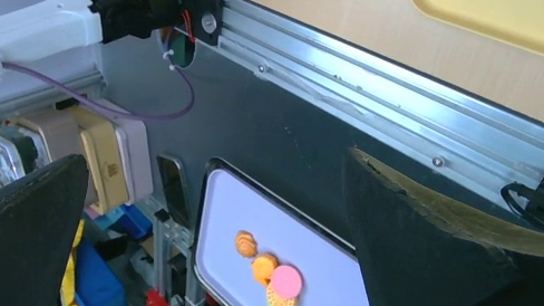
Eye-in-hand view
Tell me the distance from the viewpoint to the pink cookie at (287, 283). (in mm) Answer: The depth is 595 millimetres.
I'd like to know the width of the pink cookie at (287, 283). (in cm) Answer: The pink cookie at (287, 283): about 4 centimetres.
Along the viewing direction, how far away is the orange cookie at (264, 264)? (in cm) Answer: Around 62 centimetres.
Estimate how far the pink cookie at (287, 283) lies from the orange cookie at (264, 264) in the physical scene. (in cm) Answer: Somewhere around 4 centimetres.
